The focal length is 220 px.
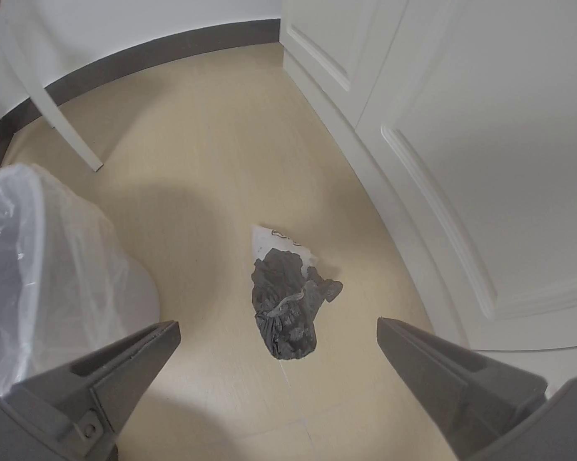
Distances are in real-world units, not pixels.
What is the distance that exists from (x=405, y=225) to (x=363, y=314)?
0.16 m

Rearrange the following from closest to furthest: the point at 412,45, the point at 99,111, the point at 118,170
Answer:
the point at 412,45
the point at 118,170
the point at 99,111

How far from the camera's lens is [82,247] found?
0.12 meters

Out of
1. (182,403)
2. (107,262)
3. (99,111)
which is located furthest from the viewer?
(99,111)

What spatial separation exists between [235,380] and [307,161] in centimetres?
40.9

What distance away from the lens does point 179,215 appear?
0.36 m

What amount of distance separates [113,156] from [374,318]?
0.63m

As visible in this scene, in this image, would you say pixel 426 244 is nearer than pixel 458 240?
No

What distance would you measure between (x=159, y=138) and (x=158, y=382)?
48.6 cm

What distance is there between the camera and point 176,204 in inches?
14.39

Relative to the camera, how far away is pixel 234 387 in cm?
27.1

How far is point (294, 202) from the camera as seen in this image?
392mm

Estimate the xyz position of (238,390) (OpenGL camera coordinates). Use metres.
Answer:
(-0.069, -0.234, -0.270)

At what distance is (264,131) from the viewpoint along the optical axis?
1.477ft

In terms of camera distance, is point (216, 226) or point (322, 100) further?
point (322, 100)

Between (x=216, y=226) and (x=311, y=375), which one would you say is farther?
(x=216, y=226)

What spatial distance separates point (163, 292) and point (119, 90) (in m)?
0.66

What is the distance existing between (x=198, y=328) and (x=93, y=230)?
0.710 feet

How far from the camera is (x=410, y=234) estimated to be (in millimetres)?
318

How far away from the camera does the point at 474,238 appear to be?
0.20 metres

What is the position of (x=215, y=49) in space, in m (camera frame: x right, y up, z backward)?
(-0.248, 0.631, -0.580)

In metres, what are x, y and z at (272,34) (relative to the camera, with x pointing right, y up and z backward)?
(-0.048, 0.704, -0.598)

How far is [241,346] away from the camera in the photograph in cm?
29.5
